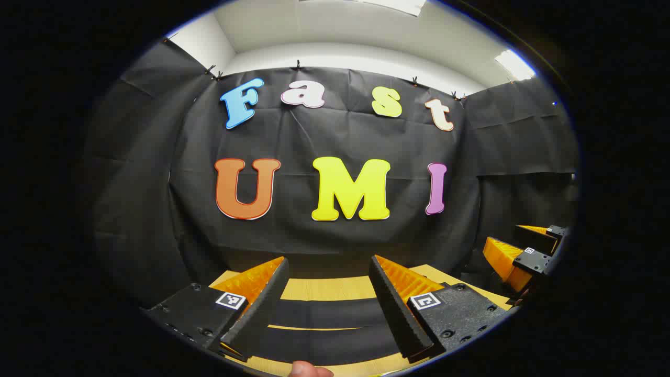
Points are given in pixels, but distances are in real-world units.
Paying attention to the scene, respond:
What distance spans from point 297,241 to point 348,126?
1.935ft

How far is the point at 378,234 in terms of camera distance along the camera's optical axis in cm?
66.5

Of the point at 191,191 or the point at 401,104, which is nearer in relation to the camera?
the point at 191,191

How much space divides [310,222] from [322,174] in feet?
0.72

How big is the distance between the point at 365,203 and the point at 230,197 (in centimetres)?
56.3

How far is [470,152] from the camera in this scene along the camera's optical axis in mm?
679

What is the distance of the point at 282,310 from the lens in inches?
15.41

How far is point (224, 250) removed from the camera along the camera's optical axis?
58.6cm

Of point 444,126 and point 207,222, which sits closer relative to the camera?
point 207,222

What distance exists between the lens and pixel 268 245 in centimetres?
61.1

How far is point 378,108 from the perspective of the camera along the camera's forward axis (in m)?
0.70

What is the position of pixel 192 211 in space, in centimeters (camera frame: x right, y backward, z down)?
(-64.0, -55.0, 10.4)

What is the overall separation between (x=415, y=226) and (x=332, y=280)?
0.47 m

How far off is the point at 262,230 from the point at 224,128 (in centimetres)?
59.8

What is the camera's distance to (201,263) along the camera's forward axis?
57.3 cm

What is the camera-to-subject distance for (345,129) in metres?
0.68

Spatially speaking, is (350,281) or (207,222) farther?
(350,281)

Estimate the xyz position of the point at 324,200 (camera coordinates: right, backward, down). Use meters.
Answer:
(-0.036, -0.651, 0.043)

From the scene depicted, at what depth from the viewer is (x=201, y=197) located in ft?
1.89

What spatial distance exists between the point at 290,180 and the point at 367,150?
0.35m

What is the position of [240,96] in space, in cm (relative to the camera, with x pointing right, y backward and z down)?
(-50.4, -65.9, -58.1)
